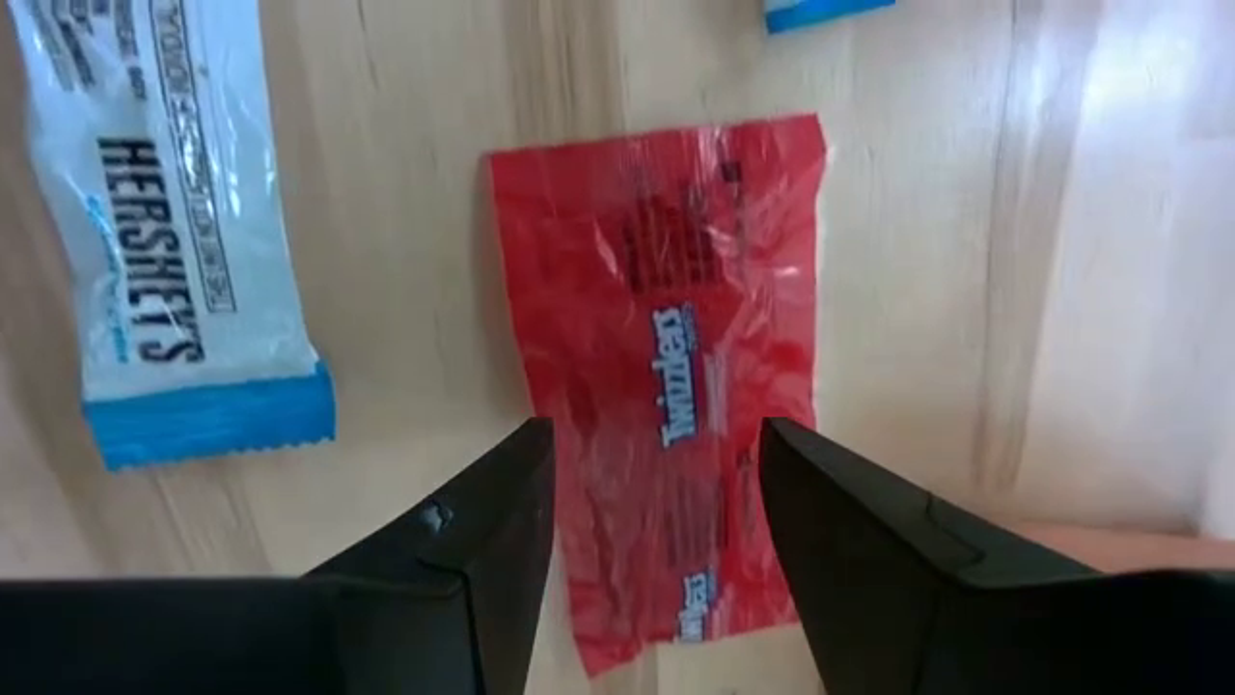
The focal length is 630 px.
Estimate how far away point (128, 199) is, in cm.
8.2
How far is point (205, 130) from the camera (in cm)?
8.1
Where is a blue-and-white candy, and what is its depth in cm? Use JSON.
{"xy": [166, 213], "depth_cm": 8.3}
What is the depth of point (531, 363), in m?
0.113
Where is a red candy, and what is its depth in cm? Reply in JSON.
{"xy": [666, 367], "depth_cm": 11.7}
